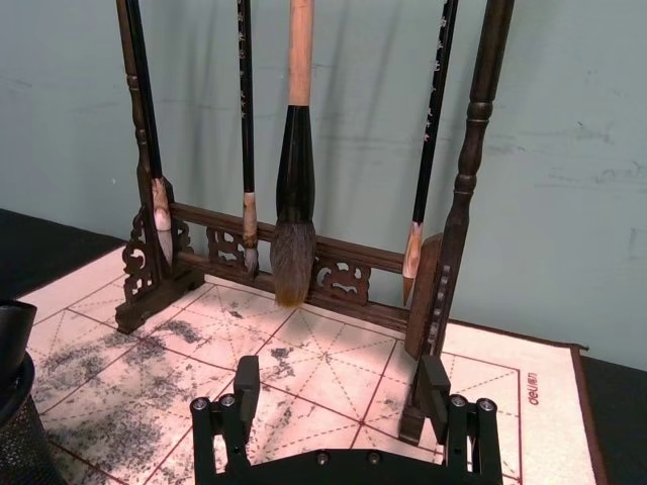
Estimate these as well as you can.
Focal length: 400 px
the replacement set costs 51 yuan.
Q1. Checking: how far is the point at column 98, row 335 from my camera right now?
A1. 346 millimeters or so.

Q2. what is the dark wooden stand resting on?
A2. a white mat with red grid lines

Q3. I'm trying to figure out if the brush rack @ column 455, row 202 or the point at column 230, row 92 is closer to the camera. Which?
A3. It's the brush rack @ column 455, row 202.

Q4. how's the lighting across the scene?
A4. uneven, brighter in the middle with darker edges

Q5. For this photo, is the point at column 282, row 76 or the point at column 419, row 320 closer to the camera?
A5. It's the point at column 419, row 320.

Q6. Tell me: the point at column 482, row 319 or the point at column 149, row 107, which is nearer the camera?
A6. Looks like the point at column 149, row 107.

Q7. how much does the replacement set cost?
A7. the replacement set costs 51 yuan.

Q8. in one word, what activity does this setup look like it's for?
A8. calligraphy

